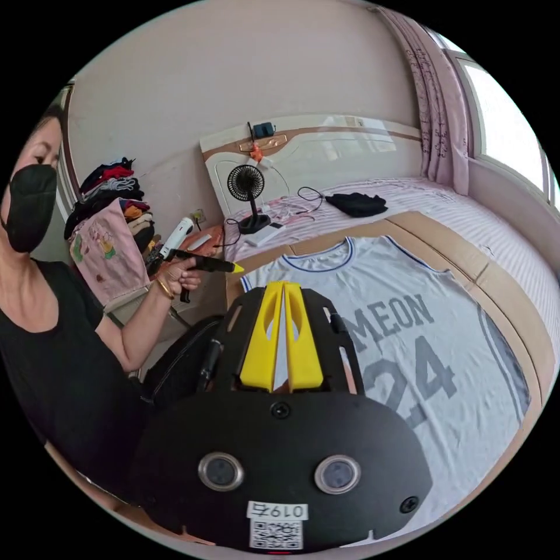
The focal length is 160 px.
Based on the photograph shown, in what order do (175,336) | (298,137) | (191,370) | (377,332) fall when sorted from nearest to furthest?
(377,332) → (191,370) → (298,137) → (175,336)

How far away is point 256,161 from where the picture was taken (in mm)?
996

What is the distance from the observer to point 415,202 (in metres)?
0.84

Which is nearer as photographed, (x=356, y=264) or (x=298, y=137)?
(x=356, y=264)

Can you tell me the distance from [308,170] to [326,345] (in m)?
1.40

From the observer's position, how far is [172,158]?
37.65 inches

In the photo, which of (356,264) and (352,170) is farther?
(352,170)

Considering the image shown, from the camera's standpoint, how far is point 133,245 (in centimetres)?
86.6

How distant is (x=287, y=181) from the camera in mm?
1129

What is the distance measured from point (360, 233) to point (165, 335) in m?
1.76

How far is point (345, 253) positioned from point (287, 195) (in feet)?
2.83

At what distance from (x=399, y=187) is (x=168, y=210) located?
210.0cm

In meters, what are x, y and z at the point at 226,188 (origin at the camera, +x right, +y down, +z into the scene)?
(-0.401, -0.732, 1.100)

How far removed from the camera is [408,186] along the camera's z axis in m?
1.07

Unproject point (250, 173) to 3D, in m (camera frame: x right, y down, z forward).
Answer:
(-0.153, -0.607, 0.782)

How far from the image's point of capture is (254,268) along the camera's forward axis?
2.096 ft

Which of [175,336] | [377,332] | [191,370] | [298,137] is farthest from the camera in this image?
[175,336]

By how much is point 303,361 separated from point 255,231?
897 mm

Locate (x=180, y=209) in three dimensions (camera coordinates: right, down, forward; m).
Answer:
(-0.882, -0.667, 1.241)

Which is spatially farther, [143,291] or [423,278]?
[143,291]

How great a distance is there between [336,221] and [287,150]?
0.74 meters

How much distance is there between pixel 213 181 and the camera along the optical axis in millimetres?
1052

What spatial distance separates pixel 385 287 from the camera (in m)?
0.42
